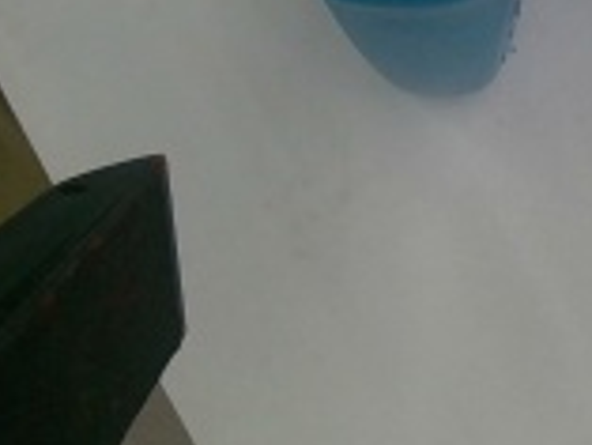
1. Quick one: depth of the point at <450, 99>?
26.7 centimeters
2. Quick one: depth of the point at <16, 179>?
41.9 centimeters
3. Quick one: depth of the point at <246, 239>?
28.6 centimeters
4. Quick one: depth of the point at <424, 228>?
27.3 centimeters
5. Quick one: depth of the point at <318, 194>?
28.0 centimeters
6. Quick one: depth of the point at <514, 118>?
26.3 centimeters
